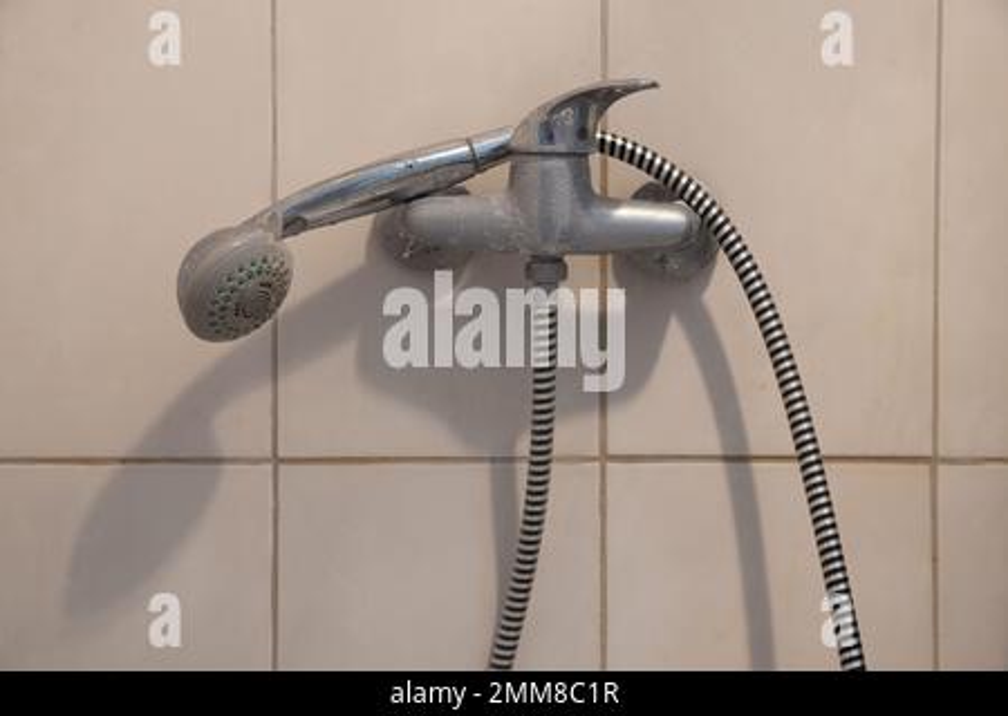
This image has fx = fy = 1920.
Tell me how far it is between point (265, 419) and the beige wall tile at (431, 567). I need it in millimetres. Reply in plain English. About 109mm.
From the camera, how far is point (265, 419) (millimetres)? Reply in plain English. 940mm, roughly.
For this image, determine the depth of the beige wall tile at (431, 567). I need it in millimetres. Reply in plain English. The beige wall tile at (431, 567) sits about 945mm away.
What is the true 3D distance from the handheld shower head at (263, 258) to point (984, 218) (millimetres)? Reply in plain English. It comes to 361mm.
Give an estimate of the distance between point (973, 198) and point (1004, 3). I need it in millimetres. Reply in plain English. The distance is about 97mm.
